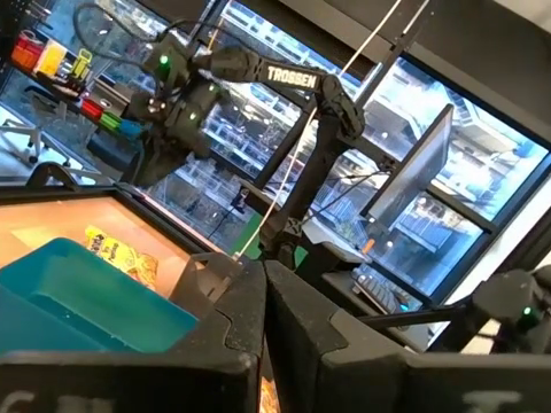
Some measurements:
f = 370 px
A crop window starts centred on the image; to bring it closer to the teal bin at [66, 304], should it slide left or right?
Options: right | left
left
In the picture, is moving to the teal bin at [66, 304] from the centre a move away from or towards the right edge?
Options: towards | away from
away from
